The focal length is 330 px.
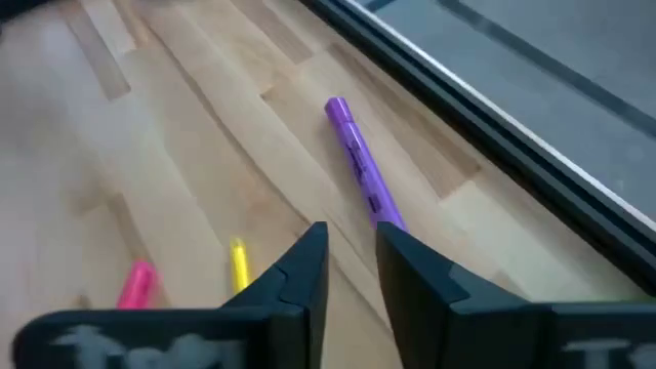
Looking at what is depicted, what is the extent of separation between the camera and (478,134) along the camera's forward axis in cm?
23.3

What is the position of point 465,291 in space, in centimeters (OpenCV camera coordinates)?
(2.7, 2.1, 6.4)

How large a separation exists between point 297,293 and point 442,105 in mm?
221

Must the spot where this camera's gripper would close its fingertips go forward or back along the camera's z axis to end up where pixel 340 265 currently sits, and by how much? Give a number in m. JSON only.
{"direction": "forward", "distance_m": 0.100}

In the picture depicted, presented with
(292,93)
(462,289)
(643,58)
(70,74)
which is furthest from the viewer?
(643,58)

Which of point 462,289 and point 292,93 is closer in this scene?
point 462,289

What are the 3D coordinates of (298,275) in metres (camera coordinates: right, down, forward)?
(-0.006, 0.019, 0.069)

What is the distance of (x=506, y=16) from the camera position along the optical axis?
147.4cm

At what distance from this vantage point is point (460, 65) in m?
1.346

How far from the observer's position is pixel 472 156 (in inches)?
9.30

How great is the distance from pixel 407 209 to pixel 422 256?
14.5 centimetres

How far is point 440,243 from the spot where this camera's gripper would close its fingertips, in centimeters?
11.9

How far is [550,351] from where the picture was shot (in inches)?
1.48

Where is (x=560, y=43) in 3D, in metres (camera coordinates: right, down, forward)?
(0.980, -0.580, 1.379)

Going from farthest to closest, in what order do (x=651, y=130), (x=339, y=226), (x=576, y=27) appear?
(x=576, y=27)
(x=651, y=130)
(x=339, y=226)

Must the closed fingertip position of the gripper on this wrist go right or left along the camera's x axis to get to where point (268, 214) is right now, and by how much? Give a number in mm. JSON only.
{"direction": "left", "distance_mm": 50}

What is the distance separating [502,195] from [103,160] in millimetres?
301

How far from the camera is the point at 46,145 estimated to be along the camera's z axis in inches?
10.99

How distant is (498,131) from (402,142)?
6.5 cm

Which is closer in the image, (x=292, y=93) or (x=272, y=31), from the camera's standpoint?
(x=292, y=93)

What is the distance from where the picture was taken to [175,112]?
0.929 ft

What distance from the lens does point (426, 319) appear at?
6.9 centimetres

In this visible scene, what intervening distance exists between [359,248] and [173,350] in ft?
0.601

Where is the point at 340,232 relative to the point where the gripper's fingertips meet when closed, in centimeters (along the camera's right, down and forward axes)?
(-0.1, 1.4, 11.0)

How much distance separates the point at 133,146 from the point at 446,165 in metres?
0.244

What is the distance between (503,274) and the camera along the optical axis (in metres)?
0.197

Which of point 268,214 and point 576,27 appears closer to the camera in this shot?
point 268,214
